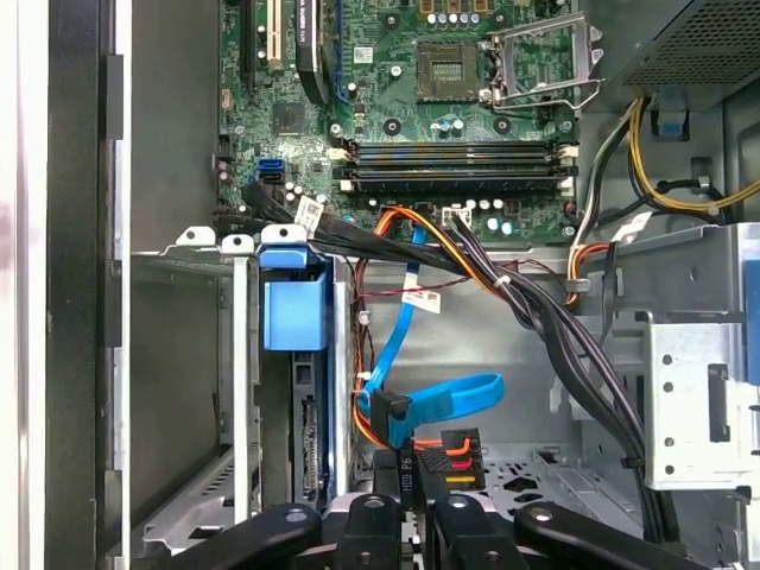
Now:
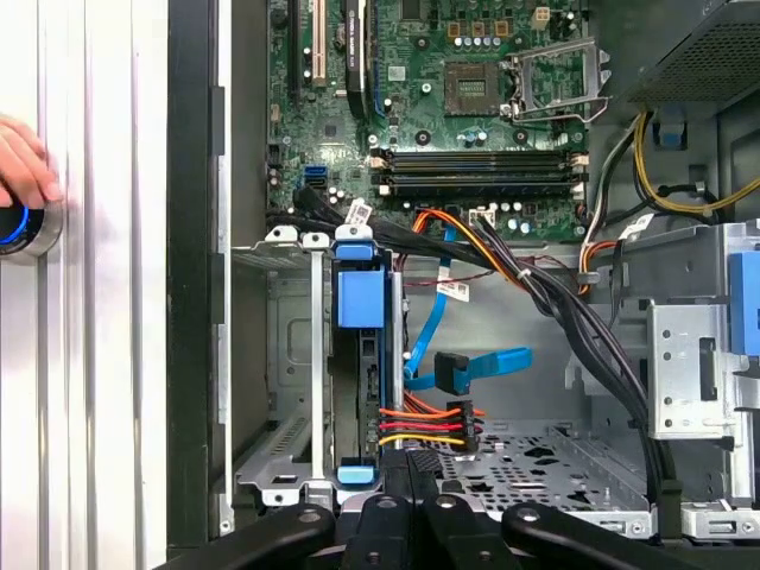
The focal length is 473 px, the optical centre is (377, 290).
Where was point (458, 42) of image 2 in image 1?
[432, 19]
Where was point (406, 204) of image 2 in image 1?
[372, 202]
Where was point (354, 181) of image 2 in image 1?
[315, 175]
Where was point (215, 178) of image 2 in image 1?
[111, 168]
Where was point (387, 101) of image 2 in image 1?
[351, 86]
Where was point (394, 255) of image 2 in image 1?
[353, 260]
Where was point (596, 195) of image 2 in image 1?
[587, 191]
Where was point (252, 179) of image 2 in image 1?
[196, 173]
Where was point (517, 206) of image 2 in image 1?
[497, 203]
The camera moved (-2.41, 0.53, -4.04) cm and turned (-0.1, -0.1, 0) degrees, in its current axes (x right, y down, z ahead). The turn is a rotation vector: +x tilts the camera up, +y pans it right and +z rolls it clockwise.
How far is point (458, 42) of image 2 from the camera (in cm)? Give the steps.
Match in image 1: (432, 19)
Lens distortion: small
With the camera's turn undone = (432, 19) rotated by (0.1, 0.1, 0) degrees = (433, 18)
Shift in x = 433 - 458 = -25 px
Pixels from centre = 433 - 377 = 56 px
Depth = (focal length * move right - pixels from centre * move ahead) / shift = (473 * (-2.41) - 56 * (-4.04)) / (-25) = (-1139.93 - (-226.24)) / (-25) = -913.69 / (-25) = 36.5 cm
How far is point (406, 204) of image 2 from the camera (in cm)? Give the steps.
Match in image 1: (372, 202)
Lens distortion: small
With the camera's turn undone = (372, 202) rotated by (0.1, 0.1, 0) degrees = (373, 201)
Shift in x = 373 - 406 = -33 px
Pixels from centre = 373 - 377 = -4 px
Depth = (focal length * move right - pixels from centre * move ahead) / shift = (473 * (-2.41) - (-4) * (-4.04)) / (-33) = (-1139.93 - 16.16) / (-33) = -1156.09 / (-33) = 35.0 cm
